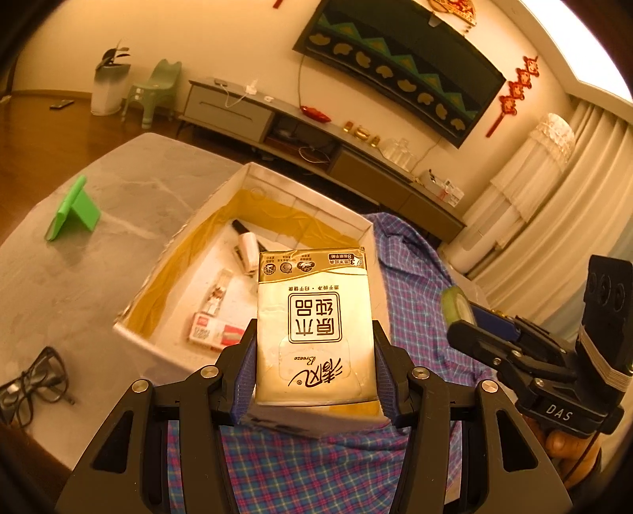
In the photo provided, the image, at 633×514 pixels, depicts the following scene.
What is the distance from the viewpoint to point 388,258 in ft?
1.804

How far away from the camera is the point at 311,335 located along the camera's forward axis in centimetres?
9.9

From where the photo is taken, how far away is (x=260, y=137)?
1.393m

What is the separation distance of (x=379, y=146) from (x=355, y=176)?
42.7 centimetres

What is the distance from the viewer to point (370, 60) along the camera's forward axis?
3.783 ft

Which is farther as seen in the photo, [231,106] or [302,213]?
[231,106]

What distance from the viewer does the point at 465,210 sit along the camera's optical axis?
75.80 inches

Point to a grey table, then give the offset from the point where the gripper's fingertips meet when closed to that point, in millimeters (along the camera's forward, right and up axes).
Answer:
(119,186), offset (204, -363, 177)

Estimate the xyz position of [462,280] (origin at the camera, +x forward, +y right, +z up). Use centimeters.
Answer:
(74.7, 52.8, -6.6)

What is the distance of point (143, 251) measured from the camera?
0.289 meters

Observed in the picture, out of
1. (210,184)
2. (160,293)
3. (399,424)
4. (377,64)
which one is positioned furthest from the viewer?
(377,64)

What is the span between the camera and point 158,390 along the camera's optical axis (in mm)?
65

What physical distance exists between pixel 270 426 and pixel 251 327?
168mm

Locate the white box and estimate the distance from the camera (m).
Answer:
[356, 216], 0.379 m

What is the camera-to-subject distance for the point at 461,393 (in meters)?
0.066

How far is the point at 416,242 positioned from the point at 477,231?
145.8 centimetres

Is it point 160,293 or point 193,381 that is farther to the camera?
point 160,293

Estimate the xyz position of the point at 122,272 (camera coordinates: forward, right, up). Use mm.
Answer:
(252, -253, -14)

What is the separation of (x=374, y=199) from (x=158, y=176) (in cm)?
143.4

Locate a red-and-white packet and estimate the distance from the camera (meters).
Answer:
[216,334], 0.254 meters

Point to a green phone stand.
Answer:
(85,209)
